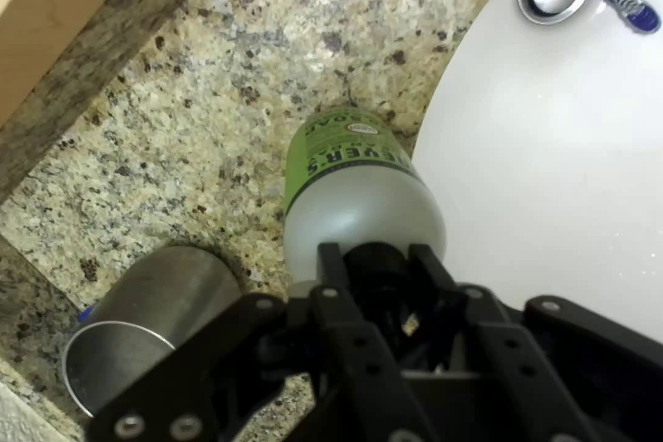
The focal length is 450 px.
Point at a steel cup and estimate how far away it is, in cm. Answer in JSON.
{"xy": [150, 320], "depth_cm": 23.4}
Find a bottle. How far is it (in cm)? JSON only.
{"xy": [356, 196], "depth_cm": 16.8}
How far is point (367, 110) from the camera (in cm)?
28.1
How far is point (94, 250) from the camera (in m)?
0.349
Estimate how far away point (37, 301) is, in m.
0.345
